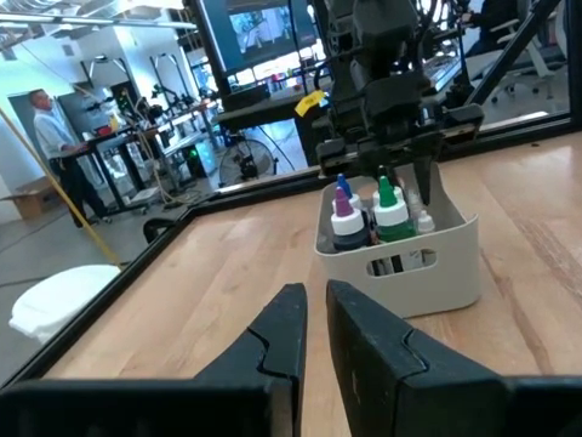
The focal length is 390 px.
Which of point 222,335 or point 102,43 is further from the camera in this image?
point 102,43

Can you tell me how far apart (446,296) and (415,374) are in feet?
1.016

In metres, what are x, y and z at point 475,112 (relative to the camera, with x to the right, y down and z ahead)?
(0.195, -0.112, 0.423)

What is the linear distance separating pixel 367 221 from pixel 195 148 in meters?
4.246

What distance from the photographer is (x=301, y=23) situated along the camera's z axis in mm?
1495

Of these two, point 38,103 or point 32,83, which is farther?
point 32,83

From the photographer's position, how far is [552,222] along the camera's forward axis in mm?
441

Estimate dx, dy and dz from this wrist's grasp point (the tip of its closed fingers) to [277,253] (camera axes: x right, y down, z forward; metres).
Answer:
(-0.027, 0.030, 0.465)

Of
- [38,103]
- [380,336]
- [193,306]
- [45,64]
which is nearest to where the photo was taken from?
[380,336]

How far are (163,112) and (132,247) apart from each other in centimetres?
167.1

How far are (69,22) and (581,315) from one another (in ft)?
17.433

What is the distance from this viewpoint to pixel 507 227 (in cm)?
45.7

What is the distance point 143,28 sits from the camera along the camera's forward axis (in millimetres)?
4509

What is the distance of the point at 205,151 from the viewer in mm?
4451

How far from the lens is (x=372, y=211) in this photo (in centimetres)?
37.3

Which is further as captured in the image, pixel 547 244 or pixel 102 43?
pixel 102 43

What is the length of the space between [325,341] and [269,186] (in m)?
0.549

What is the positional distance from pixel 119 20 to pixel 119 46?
0.288 meters

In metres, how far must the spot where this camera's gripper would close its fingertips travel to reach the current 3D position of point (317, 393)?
0.235

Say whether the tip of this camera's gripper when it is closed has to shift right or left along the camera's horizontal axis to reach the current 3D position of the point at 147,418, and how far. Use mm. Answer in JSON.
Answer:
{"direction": "left", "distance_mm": 19}

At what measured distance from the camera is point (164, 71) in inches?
178.92

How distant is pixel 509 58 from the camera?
2.102 feet

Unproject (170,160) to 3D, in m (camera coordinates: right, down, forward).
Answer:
(-1.345, -0.639, 4.330)

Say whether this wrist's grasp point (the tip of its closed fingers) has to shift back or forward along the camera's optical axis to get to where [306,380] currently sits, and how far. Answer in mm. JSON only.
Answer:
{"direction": "forward", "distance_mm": 219}

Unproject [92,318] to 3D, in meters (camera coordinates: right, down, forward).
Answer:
(-0.283, 0.143, 0.545)

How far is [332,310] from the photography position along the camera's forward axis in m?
0.096

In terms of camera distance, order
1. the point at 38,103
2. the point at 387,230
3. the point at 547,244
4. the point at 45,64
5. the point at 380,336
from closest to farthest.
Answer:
the point at 380,336 → the point at 387,230 → the point at 547,244 → the point at 38,103 → the point at 45,64
